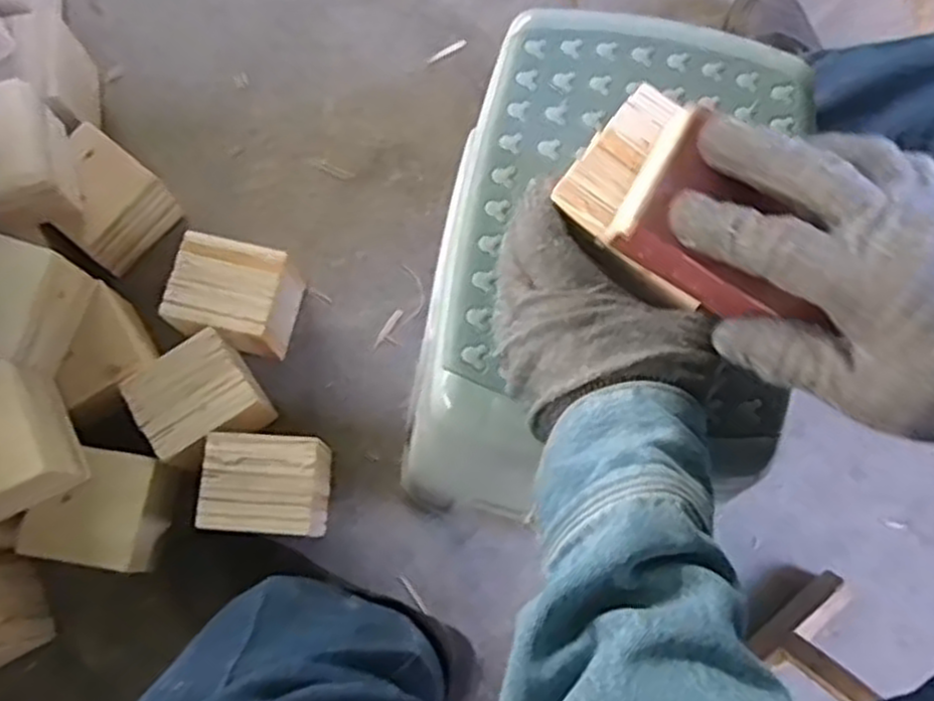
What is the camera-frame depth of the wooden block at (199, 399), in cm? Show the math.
Edges: (144, 436), (248, 368)
Actual span across the line of sight ≈ 11.2 cm
Span in pixels = sqrt((248 - 144)^2 + (436 - 368)^2) = 124 px
Focal length ≈ 800 px
Depth = focal length * actual span / span in pixels = 800 * 11.2 / 124 = 72.3 cm
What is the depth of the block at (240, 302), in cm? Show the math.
Edges: (169, 275), (298, 314)
Actual span across the line of sight ≈ 12.6 cm
Span in pixels = sqrt((298 - 169)^2 + (314 - 275)^2) = 135 px
Depth = focal length * actual span / span in pixels = 800 * 12.6 / 135 = 74.7 cm
